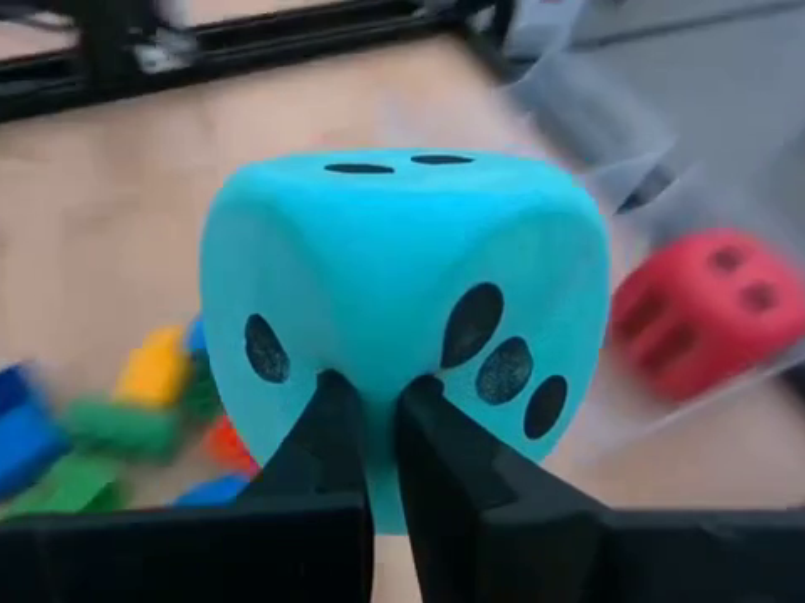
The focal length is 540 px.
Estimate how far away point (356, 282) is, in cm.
9.6
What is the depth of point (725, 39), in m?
2.28
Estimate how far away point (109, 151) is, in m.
0.47
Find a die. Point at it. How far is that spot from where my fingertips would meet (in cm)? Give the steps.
Where the fingertips would meet: at (386, 397), depth: about 10.9 cm
Die: at (716, 304), depth: about 29.4 cm
Ahead = object depth - fingertip depth = 29.4 - 10.9 = 18.5 cm
Right of the fingertips: about 20.0 cm
Down from the fingertips: about -1.9 cm
Straight-line distance = sqrt(ahead^2 + right^2 + down^2) = sqrt(18.5^2 + 20.0^2 + (-1.9)^2) = 27.3 cm
